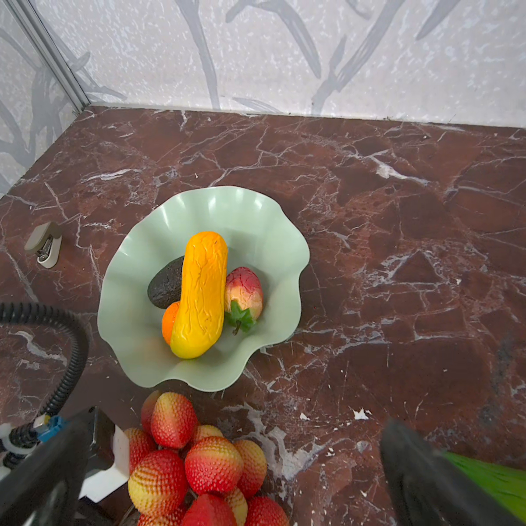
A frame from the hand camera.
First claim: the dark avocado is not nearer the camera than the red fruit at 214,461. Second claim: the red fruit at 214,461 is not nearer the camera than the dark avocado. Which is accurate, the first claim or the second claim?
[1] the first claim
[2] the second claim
1
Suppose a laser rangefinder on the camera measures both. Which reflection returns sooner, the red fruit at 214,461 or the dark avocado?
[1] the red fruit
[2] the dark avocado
1
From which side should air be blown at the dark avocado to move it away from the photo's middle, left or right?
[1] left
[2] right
2
